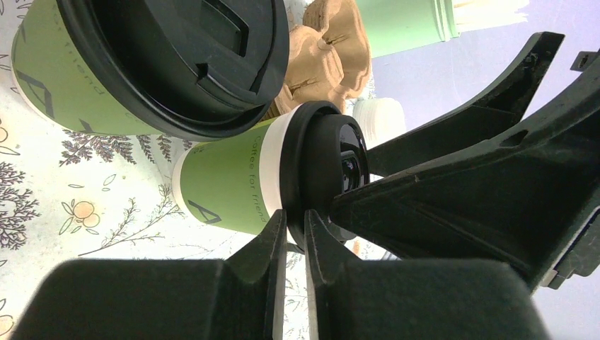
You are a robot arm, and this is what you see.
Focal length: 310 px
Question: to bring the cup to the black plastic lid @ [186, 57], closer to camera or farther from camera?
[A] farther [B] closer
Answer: [B]

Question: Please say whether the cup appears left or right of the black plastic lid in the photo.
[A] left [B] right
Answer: [B]

